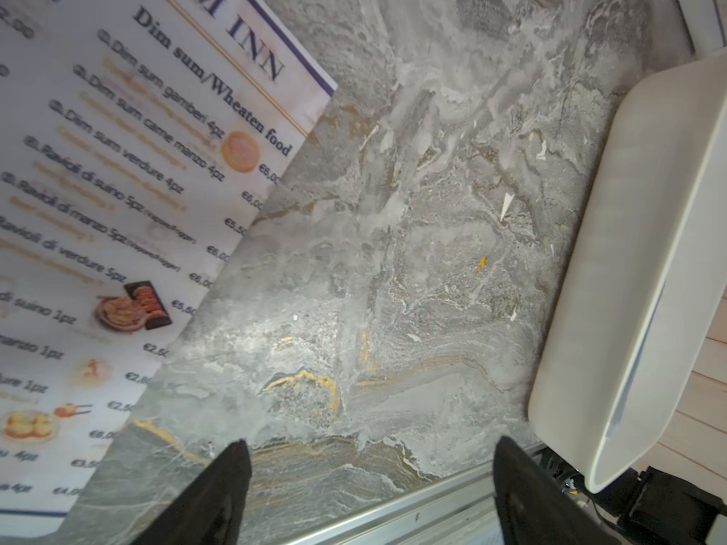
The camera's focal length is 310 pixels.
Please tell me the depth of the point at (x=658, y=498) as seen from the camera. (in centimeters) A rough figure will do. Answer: About 33 centimeters
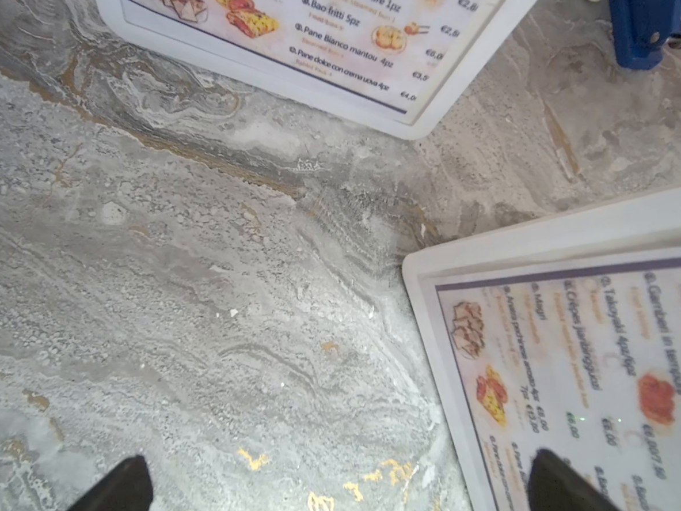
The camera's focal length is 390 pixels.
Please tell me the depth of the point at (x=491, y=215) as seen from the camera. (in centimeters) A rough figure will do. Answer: About 23 centimeters
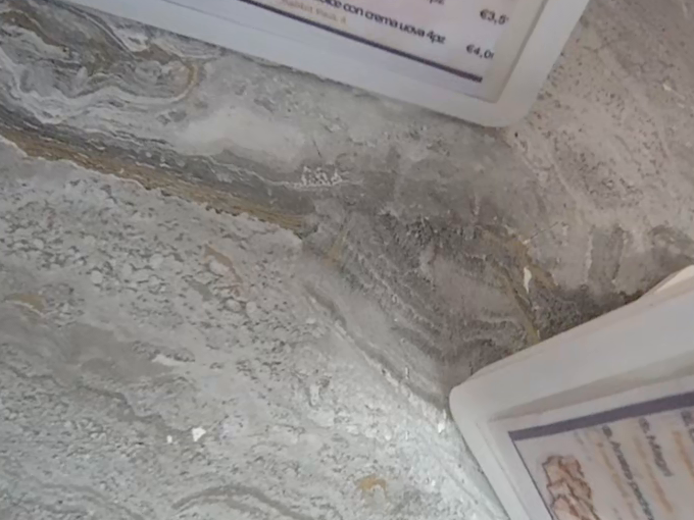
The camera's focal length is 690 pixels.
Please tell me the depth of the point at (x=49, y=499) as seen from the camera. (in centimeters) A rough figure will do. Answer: About 20 centimeters
